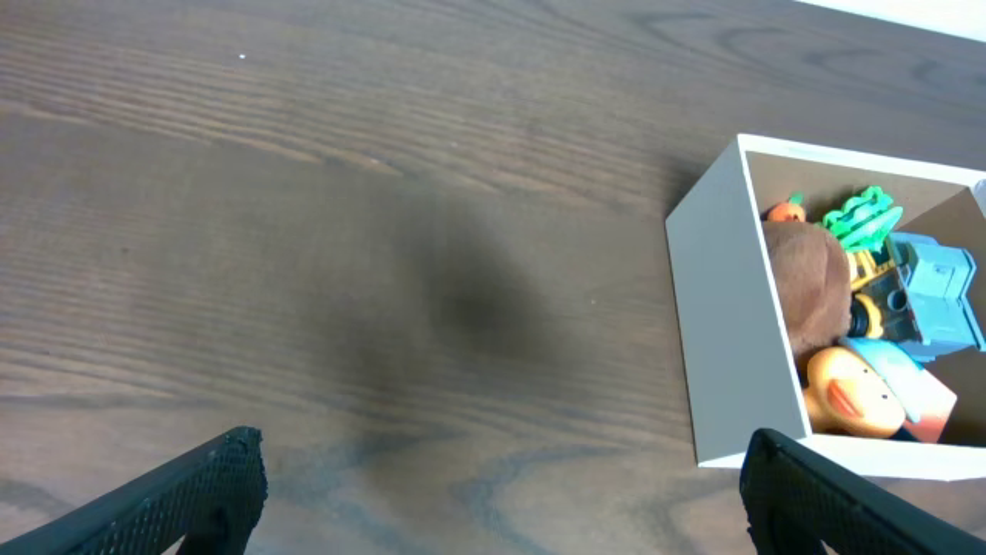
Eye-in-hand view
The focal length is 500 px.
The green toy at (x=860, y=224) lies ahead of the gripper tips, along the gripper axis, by 242 millimetres.
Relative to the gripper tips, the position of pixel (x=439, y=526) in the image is lower.
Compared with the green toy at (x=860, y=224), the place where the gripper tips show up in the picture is lower.
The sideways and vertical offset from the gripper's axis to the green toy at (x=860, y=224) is 242 millimetres right and 40 millimetres down.
